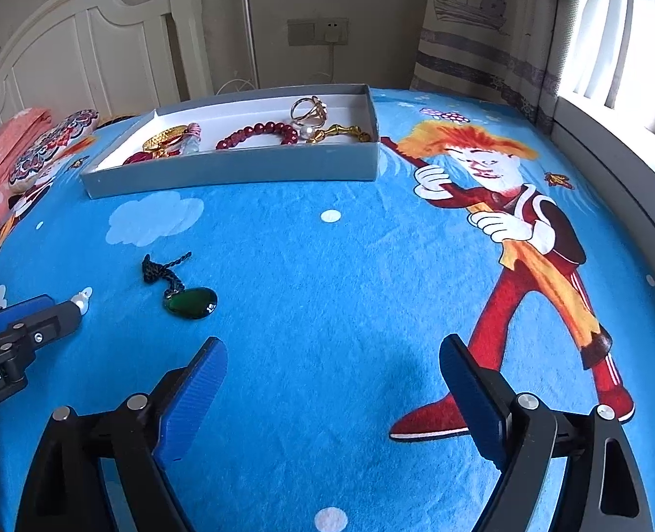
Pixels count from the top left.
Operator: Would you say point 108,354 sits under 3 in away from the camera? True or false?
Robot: false
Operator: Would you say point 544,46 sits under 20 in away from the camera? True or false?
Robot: true
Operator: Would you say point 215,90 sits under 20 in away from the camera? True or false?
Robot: false
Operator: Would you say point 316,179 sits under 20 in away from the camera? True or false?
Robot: true
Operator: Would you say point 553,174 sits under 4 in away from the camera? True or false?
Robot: false
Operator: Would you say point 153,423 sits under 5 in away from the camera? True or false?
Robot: true
